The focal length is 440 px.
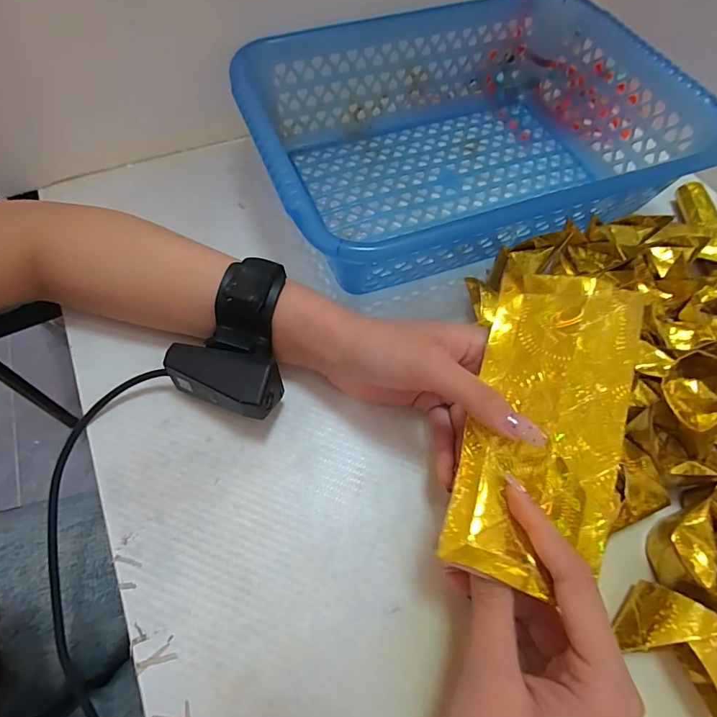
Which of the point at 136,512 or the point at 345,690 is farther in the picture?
the point at 136,512

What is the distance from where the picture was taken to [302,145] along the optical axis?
40.2cm

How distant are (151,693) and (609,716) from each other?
0.663 feet

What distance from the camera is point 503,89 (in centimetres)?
45.0

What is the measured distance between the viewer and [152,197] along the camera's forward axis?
14.87 inches

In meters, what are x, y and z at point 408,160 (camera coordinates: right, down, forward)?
(0.046, -0.184, 0.404)

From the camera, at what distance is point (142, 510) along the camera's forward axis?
0.825ft

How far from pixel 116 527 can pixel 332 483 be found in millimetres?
127

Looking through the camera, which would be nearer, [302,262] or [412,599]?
[412,599]

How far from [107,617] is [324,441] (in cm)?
20.5

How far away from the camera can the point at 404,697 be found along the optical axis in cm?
22.1

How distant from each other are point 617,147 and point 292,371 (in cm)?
35.0

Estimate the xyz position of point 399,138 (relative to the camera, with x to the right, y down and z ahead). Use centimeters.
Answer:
(3.9, -21.2, 41.8)

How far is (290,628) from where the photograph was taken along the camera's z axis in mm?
230

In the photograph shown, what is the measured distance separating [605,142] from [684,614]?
14.77 inches

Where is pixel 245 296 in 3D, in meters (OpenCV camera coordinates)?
(-0.064, -0.035, 0.244)

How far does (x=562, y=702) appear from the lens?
0.558ft

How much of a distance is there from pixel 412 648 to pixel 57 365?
1223 mm

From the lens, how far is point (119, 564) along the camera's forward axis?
9.32 inches

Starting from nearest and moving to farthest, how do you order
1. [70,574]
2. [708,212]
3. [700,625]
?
1. [700,625]
2. [70,574]
3. [708,212]

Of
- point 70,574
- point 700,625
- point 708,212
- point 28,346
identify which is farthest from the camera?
point 28,346

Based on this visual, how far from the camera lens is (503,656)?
185mm
